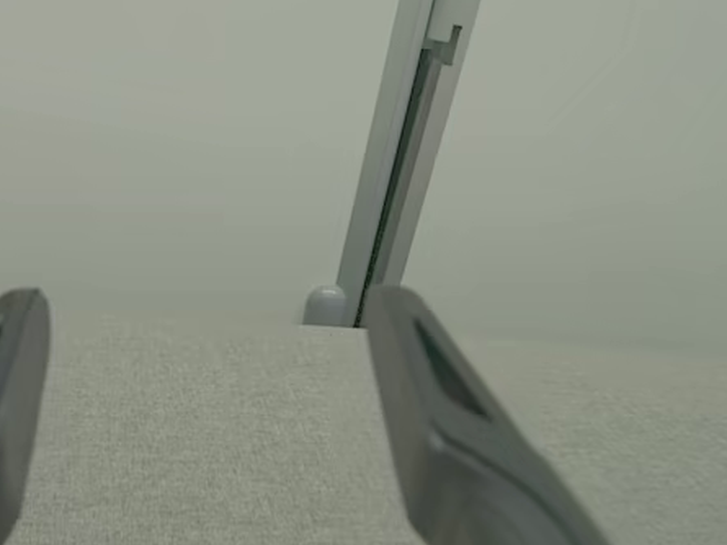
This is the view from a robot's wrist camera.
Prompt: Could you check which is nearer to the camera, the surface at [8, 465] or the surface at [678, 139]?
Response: surface at [8, 465]

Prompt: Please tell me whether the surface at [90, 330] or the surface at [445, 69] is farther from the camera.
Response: surface at [445, 69]

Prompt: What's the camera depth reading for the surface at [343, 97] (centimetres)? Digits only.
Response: 72

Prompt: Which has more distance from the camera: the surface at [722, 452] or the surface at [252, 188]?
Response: surface at [252, 188]

